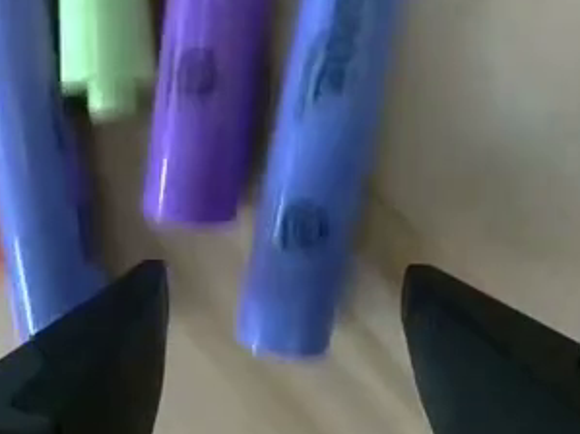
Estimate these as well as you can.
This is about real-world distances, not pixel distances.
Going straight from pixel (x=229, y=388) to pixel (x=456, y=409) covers 5.8 cm.
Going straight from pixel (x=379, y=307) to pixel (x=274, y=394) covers 2.9 cm.
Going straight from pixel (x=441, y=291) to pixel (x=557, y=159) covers 4.2 cm.
